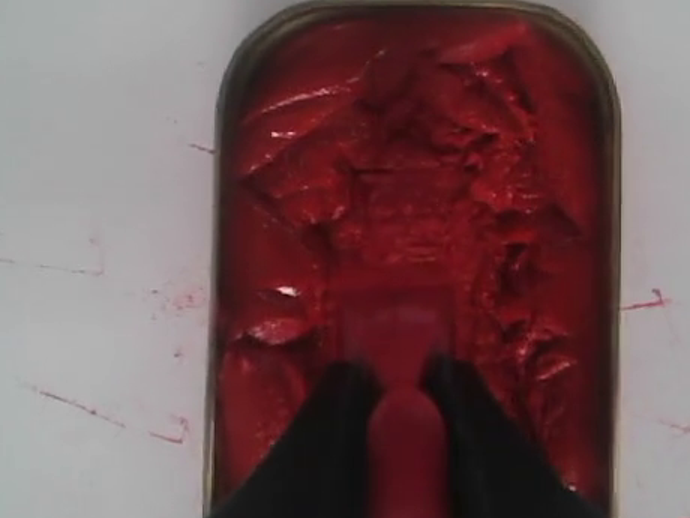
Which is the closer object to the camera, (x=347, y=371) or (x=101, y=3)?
(x=347, y=371)

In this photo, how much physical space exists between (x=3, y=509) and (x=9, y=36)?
11.6 centimetres

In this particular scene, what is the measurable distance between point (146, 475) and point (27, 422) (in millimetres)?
32

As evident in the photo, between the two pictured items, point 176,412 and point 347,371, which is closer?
point 347,371

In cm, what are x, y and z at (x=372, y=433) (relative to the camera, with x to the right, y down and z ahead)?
(0.4, 2.2, 9.5)

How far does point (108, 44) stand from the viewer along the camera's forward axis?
186 millimetres

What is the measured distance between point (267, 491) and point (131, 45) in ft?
0.45

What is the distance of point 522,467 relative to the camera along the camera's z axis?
8.5 cm

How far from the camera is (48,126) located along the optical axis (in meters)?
0.19

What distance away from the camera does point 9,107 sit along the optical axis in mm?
188

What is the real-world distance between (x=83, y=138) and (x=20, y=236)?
0.094 ft

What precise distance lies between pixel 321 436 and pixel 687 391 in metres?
0.11

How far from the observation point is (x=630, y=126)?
0.17m

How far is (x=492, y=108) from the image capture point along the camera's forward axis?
0.12 m

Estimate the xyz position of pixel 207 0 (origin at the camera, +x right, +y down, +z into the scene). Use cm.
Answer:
(-3.4, -6.4, 18.3)

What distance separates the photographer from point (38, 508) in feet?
0.62

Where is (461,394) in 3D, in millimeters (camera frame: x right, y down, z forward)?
(16, 18, 102)

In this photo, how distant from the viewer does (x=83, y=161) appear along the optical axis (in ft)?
0.61

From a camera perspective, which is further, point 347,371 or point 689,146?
point 689,146

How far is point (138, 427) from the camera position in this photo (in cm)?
18.6

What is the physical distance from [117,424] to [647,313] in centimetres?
13.0
